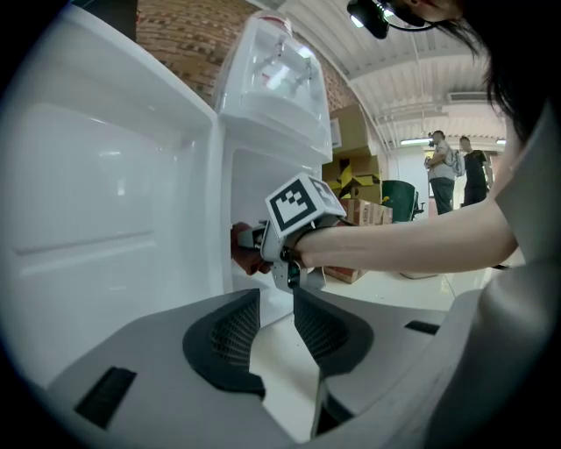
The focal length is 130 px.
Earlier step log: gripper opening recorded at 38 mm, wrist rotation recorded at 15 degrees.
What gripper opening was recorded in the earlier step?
The gripper opening was recorded at 38 mm.

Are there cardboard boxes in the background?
Yes, there are.

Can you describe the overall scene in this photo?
A wide-angle view looks past dark ribbed gripper fingers into glossy white open compartments, where a bare arm reaches in beside a device carrying a black-and-white square marker. Behind it are a brick-patterned wall, stacked cardboard boxes and a dark green bin. Two people stand in the background of the bright indoor space.

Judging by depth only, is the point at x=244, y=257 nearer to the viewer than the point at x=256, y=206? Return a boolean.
True

